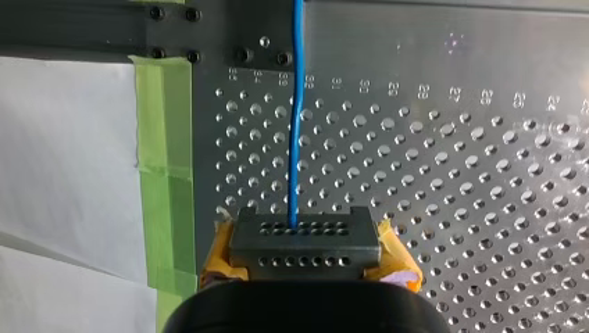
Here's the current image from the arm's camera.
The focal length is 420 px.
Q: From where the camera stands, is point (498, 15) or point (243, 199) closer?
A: point (498, 15)
